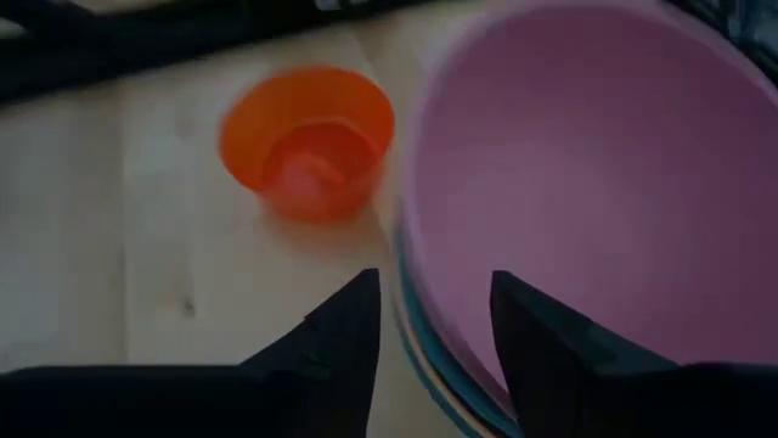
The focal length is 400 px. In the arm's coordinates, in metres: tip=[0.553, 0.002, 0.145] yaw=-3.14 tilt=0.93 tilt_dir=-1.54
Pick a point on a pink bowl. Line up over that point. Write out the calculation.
Pink bowl: pixel (584, 183)
Spot straight below the gripper: (420, 387)
Offset right in the image ≈ 0.071 m
Offset up in the image ≈ 0.063 m
Image right, in the arm's axes = (cos(yaw), sin(yaw)) = (cos(-3.14), sin(-3.14)) = (-1.000, -0.002)
Image up, in the arm's axes = (-sin(yaw), cos(yaw)) = (0.002, -1.000)
Move = offset right × image right + offset up × image up = 0.071 × (-1.000, -0.002) + 0.063 × (0.002, -1.000) = (-0.071, -0.063) m
New position = tip + move = (0.553, 0.002) + (-0.071, -0.063) = (0.482, -0.061) m
Length of the move = √((-0.071)² + (-0.063)²) = 0.095 m
Lined up to begin with (within 0.02 m)? 0.095 ≥ 0.02, so no
